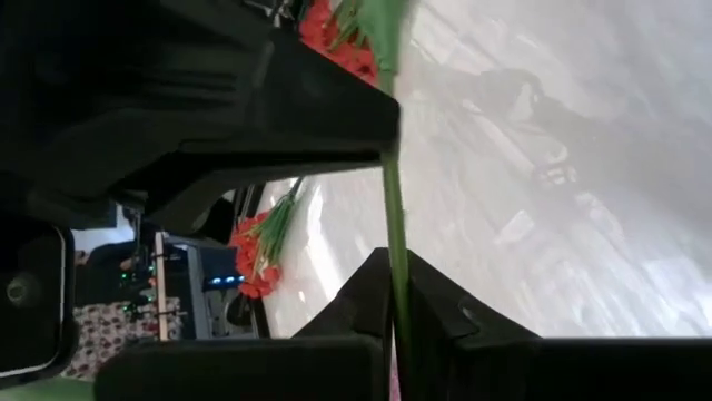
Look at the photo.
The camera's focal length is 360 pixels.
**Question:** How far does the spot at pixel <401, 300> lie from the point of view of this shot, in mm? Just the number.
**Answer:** 86

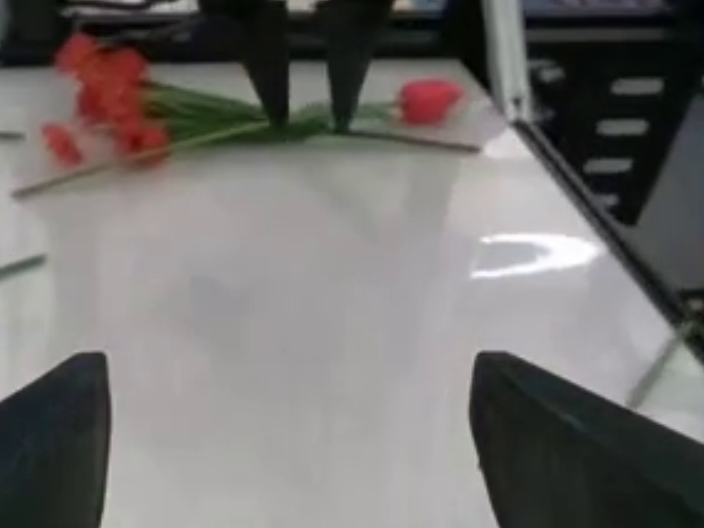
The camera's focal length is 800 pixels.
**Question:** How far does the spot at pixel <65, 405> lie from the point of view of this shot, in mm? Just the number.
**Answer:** 84

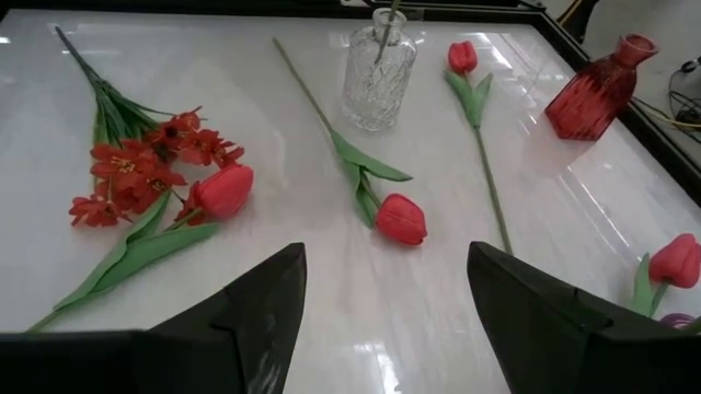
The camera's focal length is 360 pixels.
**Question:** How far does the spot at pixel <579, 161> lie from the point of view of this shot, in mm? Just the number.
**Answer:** 397

